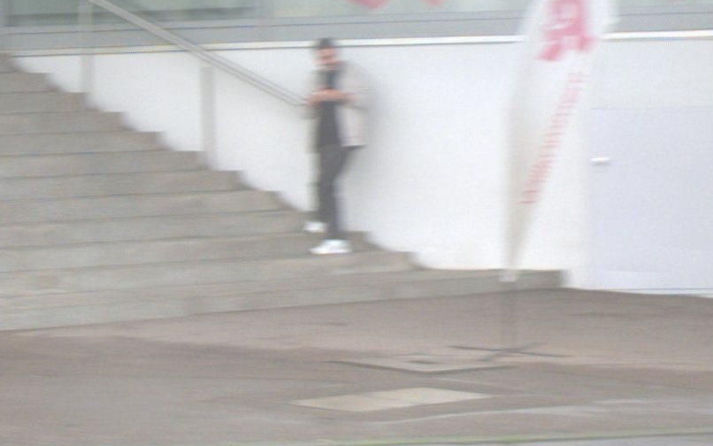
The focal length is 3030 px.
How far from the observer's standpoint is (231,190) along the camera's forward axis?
25.0 meters

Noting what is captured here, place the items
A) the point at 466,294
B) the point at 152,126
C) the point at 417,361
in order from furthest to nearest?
the point at 152,126 → the point at 466,294 → the point at 417,361

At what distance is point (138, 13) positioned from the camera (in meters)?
25.5

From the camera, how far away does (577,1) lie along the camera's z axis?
20.7 m

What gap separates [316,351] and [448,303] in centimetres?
298

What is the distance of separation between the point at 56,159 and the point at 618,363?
5.94 metres

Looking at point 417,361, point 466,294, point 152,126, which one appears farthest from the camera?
point 152,126

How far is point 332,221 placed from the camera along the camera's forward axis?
81.5 feet

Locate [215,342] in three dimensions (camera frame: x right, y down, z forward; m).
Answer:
(-1.00, 0.84, 21.48)

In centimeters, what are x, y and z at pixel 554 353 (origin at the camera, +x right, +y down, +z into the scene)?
(137, 90, 2111)

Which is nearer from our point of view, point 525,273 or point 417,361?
point 417,361

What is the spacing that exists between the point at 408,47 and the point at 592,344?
4.27m

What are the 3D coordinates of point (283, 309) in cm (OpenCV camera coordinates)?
(-55, 65, 2297)

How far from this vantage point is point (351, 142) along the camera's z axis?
24526 millimetres

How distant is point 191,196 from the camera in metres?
24.8

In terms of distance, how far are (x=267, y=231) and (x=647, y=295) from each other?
3093 mm

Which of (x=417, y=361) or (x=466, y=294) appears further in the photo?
(x=466, y=294)

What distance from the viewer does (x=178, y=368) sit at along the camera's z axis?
779 inches

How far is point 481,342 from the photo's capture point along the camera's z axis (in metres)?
21.7

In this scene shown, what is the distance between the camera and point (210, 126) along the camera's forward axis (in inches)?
1006

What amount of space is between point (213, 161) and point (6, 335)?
408 cm

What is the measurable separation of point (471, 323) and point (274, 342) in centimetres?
180
